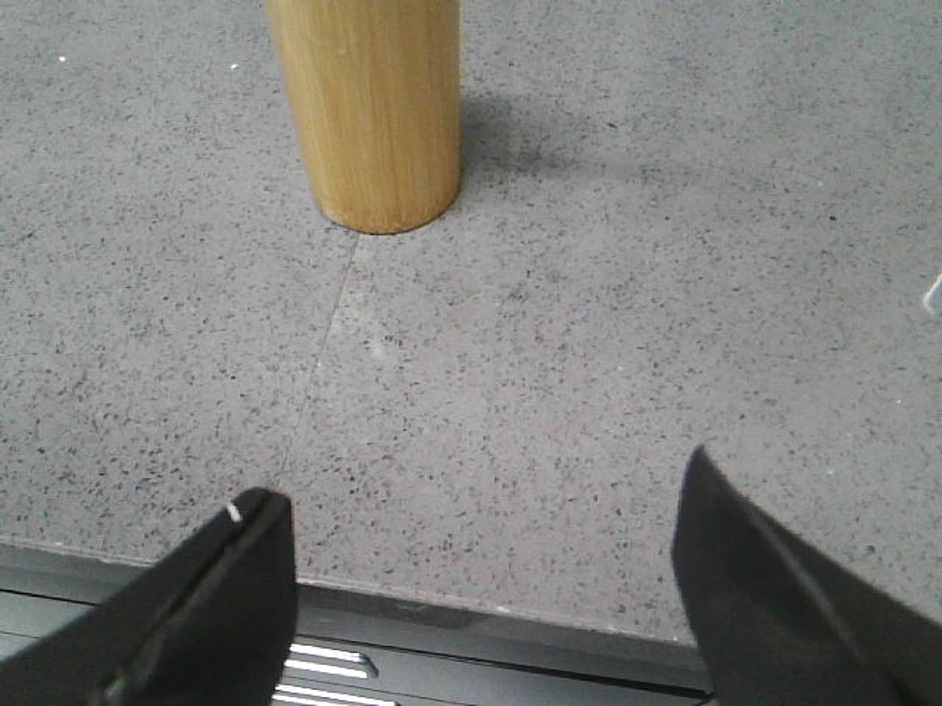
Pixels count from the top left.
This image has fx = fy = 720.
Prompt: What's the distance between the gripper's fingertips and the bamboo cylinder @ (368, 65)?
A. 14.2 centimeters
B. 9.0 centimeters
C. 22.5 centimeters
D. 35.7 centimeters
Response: C. 22.5 centimeters

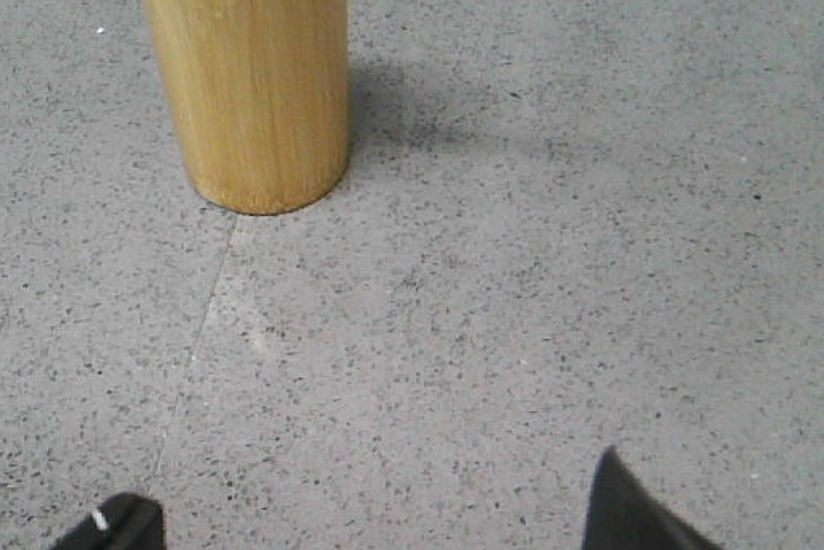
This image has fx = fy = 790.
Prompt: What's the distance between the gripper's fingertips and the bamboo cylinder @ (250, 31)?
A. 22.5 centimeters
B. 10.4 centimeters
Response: A. 22.5 centimeters

